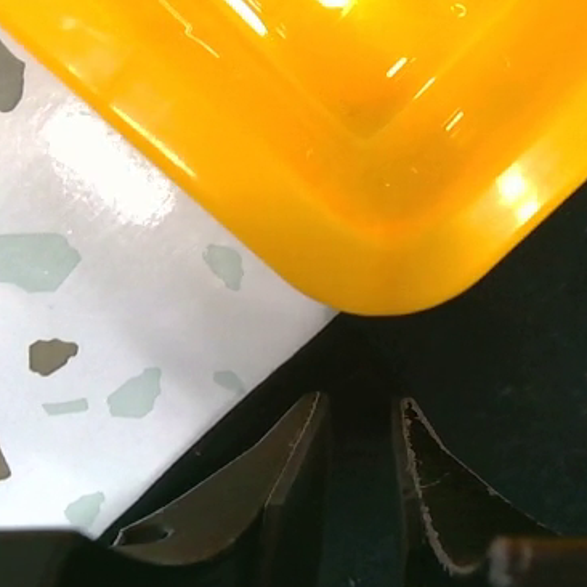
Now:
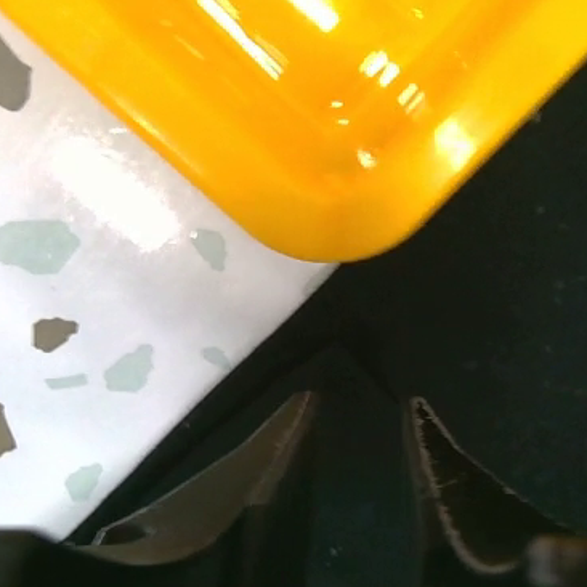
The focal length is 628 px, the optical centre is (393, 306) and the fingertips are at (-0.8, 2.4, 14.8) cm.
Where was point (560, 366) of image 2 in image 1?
out of view
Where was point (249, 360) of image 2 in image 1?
[265, 384]
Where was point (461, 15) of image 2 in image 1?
[510, 15]
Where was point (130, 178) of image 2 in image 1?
[134, 187]
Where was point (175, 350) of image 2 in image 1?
[185, 374]
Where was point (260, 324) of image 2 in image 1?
[279, 347]
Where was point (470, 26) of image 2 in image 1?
[523, 31]
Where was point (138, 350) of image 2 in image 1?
[145, 373]
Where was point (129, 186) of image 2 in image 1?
[133, 197]
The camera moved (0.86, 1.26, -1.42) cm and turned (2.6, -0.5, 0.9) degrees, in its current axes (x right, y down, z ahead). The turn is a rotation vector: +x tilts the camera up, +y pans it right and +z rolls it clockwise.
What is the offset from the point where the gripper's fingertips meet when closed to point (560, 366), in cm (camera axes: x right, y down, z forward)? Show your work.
Same point in image 1: out of view, so can't triangulate
Depth ≈ 17.7 cm
Right of the camera = (x - centre x) * depth / focal length = (560 - 393) * 17.7 / 628 = 4.7 cm
Down from the camera = (y - centre y) * depth / focal length = (366 - 306) * 17.7 / 628 = 1.7 cm
Offset = (right, down, depth) - fingertips = (4.7, 1.7, 17.7) - (-0.8, 2.4, 14.8) = (5.5, -0.7, 2.9) cm
Between the fingers? no
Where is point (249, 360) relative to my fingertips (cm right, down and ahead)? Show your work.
Same point in image 1: (265, 384)
Lens distortion: small
With the camera's turn undone = (265, 384) rotated by (-2.6, 0.5, -0.9) degrees = (271, 415)
Shift in y = 415 - 360 = 55 px
Pixels from centre = 415 - 306 = 109 px
Depth = (focal length * move down - pixels from centre * move ahead) / shift = (628 * 1.26 - 109 * (-1.42)) / 55 = (791.28 - (-154.78)) / 55 = 946.06 / 55 = 17.2 cm
Right of the camera = (x - centre x) * depth / focal length = (249 - 393) * 17.2 / 628 = -3.9 cm
Down from the camera = (y - centre y) * depth / focal length = (360 - 306) * 17.2 / 628 = 1.5 cm
Offset = (right, down, depth) - fingertips = (-3.9, 1.5, 17.2) - (-0.8, 2.4, 14.8) = (-3.1, -0.9, 2.4) cm
Between the fingers? no
